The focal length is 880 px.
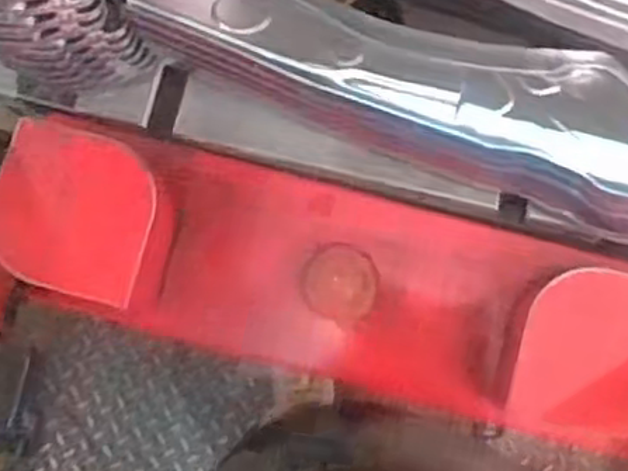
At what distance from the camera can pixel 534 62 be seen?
61.6cm

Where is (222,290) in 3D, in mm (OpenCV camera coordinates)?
(-73, 44, 718)

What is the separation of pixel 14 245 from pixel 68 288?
5.0 centimetres

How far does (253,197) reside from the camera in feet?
2.41

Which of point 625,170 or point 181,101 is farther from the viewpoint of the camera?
point 181,101

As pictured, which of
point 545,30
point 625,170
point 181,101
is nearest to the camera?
point 625,170

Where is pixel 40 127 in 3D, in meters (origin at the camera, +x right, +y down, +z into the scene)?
(-0.208, -0.083, 0.691)

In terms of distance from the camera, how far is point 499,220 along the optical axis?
0.70 metres

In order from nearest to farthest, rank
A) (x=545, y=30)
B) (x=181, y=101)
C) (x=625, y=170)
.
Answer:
1. (x=625, y=170)
2. (x=545, y=30)
3. (x=181, y=101)

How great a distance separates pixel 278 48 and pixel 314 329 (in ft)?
0.71

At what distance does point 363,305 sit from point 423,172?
11.6 cm

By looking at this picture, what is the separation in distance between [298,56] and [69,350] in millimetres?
253

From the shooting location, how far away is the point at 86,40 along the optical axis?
655mm

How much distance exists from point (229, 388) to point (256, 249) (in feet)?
0.47

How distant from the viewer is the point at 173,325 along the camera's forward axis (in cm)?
70.9

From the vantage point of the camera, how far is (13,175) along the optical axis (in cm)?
67.9

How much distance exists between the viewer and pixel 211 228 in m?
0.73

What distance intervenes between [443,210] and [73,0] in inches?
12.74

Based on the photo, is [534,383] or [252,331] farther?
[252,331]

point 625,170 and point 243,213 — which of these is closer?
point 625,170

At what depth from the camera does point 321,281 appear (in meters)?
0.69

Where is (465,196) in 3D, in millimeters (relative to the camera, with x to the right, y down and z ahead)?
(124, -32, 706)

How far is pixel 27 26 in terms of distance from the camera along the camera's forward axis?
25.29 inches
